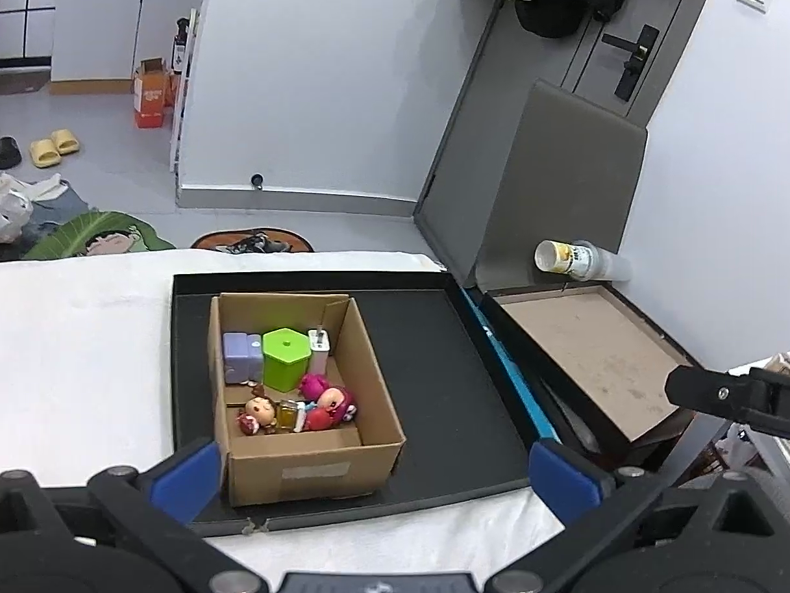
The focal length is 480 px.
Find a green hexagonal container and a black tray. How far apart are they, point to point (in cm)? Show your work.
Green hexagonal container: pixel (287, 356), depth ≈ 51.4 cm
Black tray: pixel (441, 388), depth ≈ 62.2 cm
Difference across the image ≈ 18.7 cm
Depth difference = 62.2 − 51.4 = 10.8 cm
Total distance = √(difference across the image² + depth difference²) = √(18.7² + 10.8²) = 21.6 cm
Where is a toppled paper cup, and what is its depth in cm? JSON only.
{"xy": [574, 258], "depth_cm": 91.9}
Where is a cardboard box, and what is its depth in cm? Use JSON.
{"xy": [311, 466], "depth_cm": 39.6}
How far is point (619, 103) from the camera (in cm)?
101.1
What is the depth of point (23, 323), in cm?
49.9
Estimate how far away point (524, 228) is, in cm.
92.3
